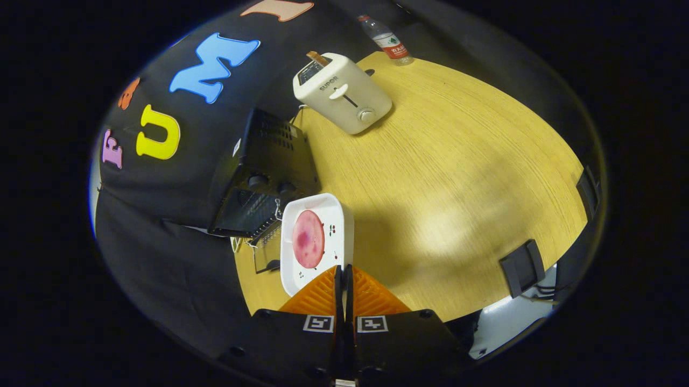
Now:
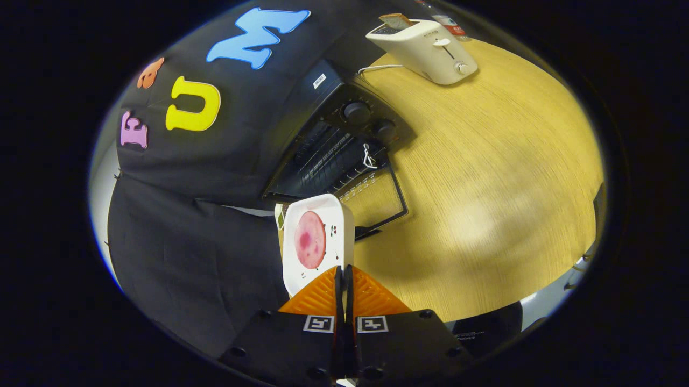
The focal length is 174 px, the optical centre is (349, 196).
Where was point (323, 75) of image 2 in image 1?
[239, 142]
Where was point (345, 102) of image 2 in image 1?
[248, 177]
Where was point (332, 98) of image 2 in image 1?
[237, 173]
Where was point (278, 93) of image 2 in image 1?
[227, 130]
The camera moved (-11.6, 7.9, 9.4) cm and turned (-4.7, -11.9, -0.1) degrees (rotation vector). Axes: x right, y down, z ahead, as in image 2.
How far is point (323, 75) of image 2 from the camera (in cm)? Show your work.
In image 1: (239, 142)
Lens distortion: too large to triangulate
Depth ≈ 22.1 cm
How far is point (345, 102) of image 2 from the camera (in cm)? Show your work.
In image 1: (248, 177)
Lens distortion: too large to triangulate
Depth ≈ 19.9 cm
